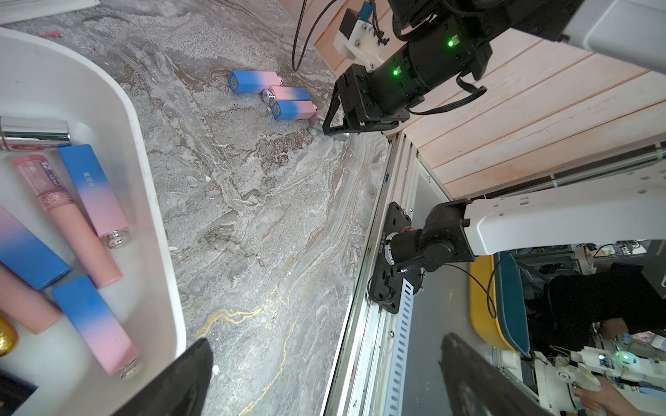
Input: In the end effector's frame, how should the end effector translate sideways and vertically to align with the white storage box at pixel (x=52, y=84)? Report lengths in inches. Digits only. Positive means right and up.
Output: (-7.9, 3.5)
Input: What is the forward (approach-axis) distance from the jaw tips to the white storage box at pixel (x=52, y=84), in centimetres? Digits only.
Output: 12.8
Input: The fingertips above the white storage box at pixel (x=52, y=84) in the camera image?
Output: no
